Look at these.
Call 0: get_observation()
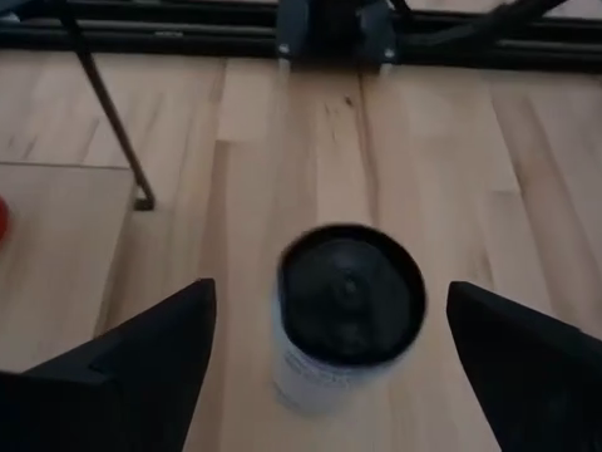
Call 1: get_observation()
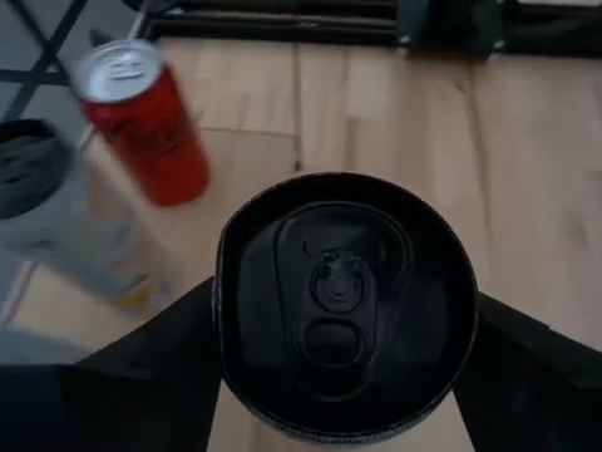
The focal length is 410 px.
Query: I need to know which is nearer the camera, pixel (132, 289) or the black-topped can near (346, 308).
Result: the black-topped can near (346, 308)
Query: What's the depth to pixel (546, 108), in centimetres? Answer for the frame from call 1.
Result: 45.4cm
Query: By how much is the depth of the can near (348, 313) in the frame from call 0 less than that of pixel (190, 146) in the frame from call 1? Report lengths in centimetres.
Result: 16.4cm
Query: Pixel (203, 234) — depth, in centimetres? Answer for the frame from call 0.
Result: 32.9cm
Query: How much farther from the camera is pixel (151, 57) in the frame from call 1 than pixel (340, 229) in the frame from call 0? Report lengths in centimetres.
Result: 10.3cm
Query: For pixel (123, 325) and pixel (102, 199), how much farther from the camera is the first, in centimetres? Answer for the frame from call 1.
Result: 10.2cm
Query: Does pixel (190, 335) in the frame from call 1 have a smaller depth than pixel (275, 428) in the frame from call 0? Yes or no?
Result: yes
